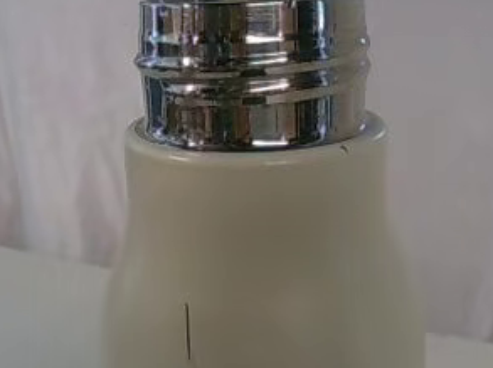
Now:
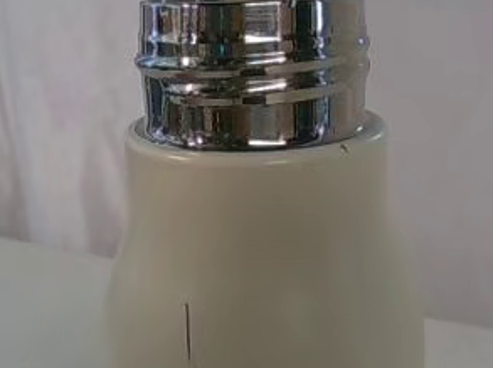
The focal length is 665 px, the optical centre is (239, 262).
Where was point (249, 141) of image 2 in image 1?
moved
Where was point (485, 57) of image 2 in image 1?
[447, 92]
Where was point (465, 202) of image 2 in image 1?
[430, 220]
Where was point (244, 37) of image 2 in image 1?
moved
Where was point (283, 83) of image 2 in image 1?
moved
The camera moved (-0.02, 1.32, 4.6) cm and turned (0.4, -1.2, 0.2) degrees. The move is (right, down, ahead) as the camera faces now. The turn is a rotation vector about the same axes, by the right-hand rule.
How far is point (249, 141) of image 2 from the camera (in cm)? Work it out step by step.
Same point in image 1: it moved, so can't triangulate
Depth ≈ 10.8 cm
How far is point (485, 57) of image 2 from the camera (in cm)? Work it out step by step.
Same point in image 1: (447, 92)
Lens distortion: small
With the camera's turn undone = (447, 92) rotated by (-0.4, 1.2, -0.2) degrees = (461, 95)
Parallax in y = 95 - 57 = 38 px
Pixels from centre = 95 - 262 = -167 px
Depth = (focal length * move down - pixels from centre * move ahead) / parallax = (665 * 1.32 - (-167) * 4.6) / 38 = (877.8 - (-768.2)) / 38 = 1646 / 38 = 43.3 cm
